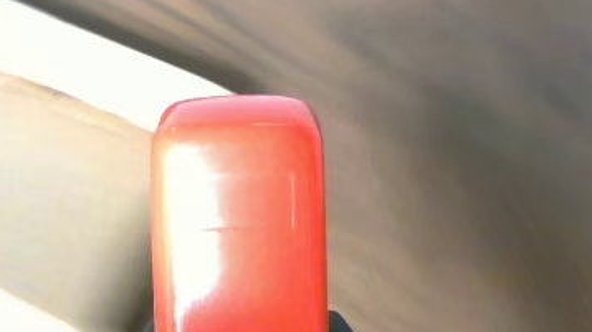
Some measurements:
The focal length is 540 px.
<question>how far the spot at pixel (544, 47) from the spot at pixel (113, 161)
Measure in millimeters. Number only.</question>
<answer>272</answer>
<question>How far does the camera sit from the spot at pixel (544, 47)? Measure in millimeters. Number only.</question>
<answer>349</answer>
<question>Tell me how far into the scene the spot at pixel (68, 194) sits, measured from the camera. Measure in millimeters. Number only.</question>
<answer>231</answer>
